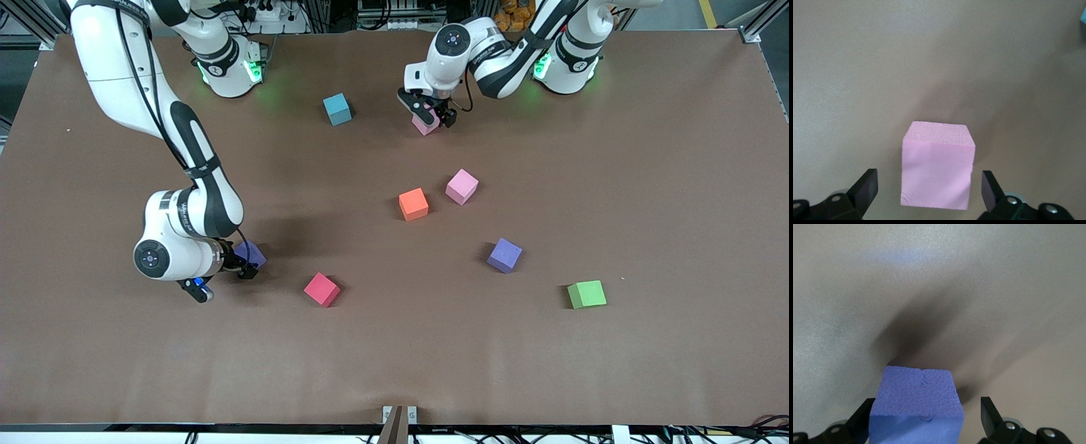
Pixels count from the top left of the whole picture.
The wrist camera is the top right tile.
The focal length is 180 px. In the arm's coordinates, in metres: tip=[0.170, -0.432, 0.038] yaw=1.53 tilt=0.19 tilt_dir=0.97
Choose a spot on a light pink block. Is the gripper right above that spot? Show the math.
Light pink block: at (937, 165)
Spot straight below the gripper: (929, 179)
Error right in the image ≈ 0.005 m
Error up in the image ≈ 0.021 m
Image right, in the arm's axes = (cos(yaw), sin(yaw)) = (cos(1.53), sin(1.53)) = (0.041, 0.999)
Image up, in the arm's axes = (-sin(yaw), cos(yaw)) = (-0.999, 0.041)
Move = error right × image right + error up × image up = 0.005 × (0.041, 0.999) + 0.021 × (-0.999, 0.041) = (-0.021, 0.006) m
New position = tip + move = (0.170, -0.432) + (-0.021, 0.006) = (0.149, -0.426) m
Distance to move = √((-0.021)² + 0.006²) = 0.022 m
Lined up (within 0.02 m)? 0.022 ≥ 0.02, so no
